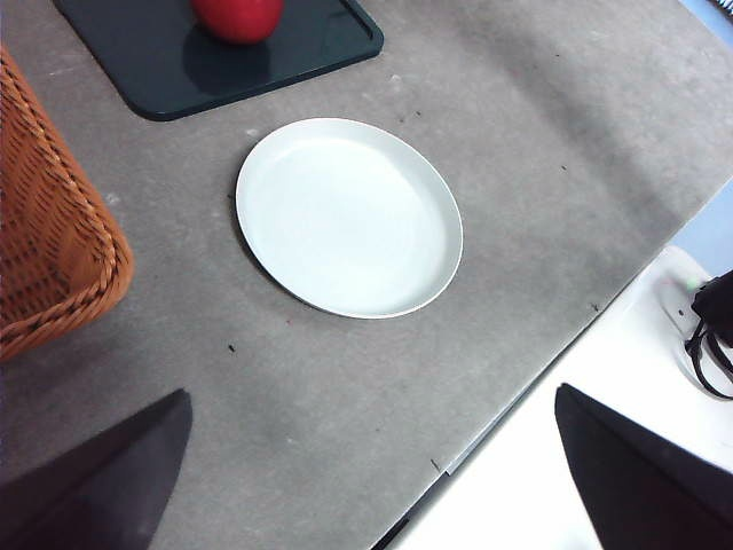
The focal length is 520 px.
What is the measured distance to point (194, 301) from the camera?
0.354 metres

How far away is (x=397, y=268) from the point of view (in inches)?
16.48

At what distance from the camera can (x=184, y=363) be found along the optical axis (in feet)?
1.095

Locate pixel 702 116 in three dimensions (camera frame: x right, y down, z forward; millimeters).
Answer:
(440, -214, 702)

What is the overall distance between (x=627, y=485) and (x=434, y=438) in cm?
28.6

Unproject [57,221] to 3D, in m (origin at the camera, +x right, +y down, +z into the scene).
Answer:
(-0.186, -0.032, 0.307)

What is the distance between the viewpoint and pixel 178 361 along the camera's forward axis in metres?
0.333

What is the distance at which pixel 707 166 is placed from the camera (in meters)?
0.647

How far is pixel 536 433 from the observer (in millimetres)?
394

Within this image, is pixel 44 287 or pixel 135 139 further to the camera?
pixel 135 139

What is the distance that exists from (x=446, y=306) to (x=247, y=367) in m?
0.165

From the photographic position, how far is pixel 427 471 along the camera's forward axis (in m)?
0.355

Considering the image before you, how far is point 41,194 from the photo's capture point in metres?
0.309

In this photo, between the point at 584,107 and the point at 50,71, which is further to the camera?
the point at 584,107

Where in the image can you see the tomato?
(238, 16)

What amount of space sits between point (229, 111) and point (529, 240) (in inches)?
11.44

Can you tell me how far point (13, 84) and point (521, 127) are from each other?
451 millimetres

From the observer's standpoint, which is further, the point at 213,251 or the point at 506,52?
the point at 506,52
